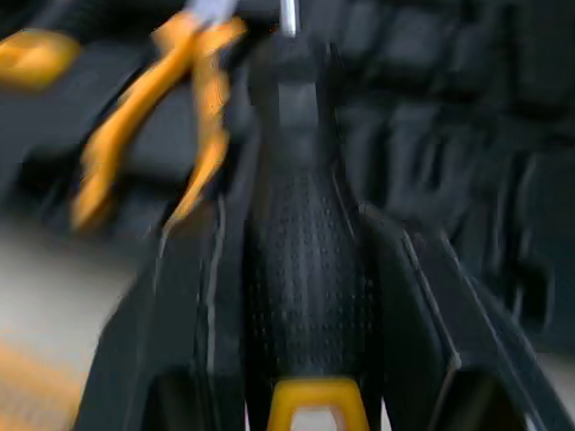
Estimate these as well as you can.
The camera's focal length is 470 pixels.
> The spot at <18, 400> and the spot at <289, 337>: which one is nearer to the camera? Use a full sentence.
Of the spot at <18, 400> and the spot at <289, 337>, the one in front from the camera's view is the spot at <289, 337>.
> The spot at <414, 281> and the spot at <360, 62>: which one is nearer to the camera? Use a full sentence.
Of the spot at <414, 281> and the spot at <360, 62>, the one in front from the camera's view is the spot at <414, 281>.
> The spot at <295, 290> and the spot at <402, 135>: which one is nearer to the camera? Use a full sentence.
Of the spot at <295, 290> and the spot at <402, 135>, the one in front from the camera's view is the spot at <295, 290>.
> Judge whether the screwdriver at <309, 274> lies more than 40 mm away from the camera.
Yes
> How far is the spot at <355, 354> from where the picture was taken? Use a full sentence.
The camera sees the spot at <355, 354> at a depth of 66 mm.
